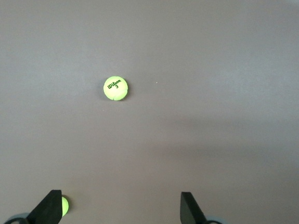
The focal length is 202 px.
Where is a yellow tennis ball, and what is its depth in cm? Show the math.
Position in the image: (115, 88)
Endpoints: (103, 88), (128, 88)
Size in the image = 128 - 103 = 25 px
Physical size ≈ 7.0 cm
Depth = focal length × physical size / size in the image = 202 × 7.0 / 25 = 56.6 cm
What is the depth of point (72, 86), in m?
0.614
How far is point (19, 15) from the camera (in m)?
0.584
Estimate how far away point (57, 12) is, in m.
0.581
